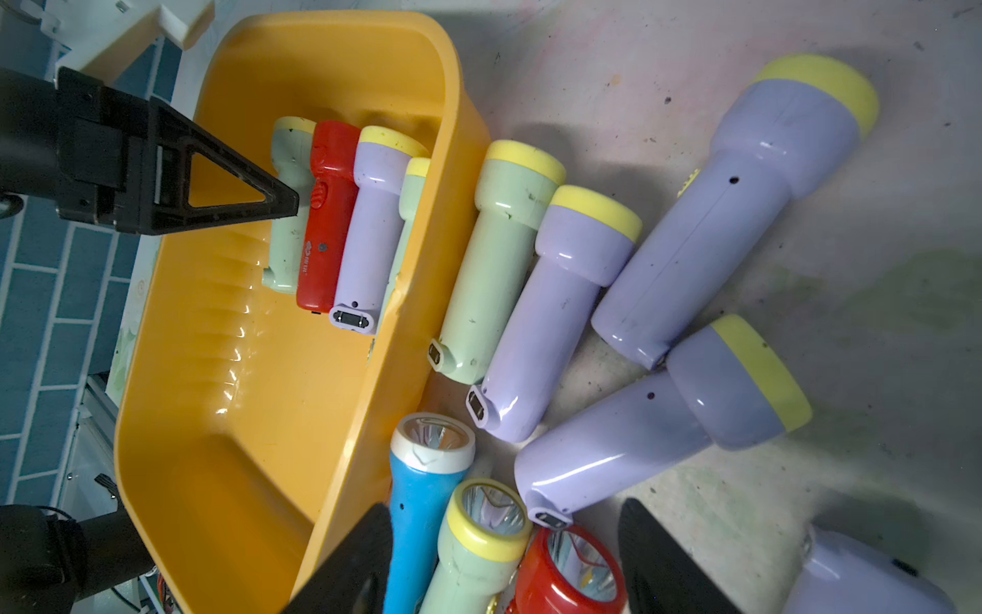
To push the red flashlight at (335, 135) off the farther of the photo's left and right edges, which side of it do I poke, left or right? left
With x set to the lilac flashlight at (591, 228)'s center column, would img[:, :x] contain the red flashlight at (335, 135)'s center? yes
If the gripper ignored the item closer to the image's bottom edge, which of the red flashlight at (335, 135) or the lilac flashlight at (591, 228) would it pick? the red flashlight
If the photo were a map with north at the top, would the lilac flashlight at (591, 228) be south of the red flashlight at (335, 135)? yes
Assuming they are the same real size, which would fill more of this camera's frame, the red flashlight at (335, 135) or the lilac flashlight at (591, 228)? the lilac flashlight
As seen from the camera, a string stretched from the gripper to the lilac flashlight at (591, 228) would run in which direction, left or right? right
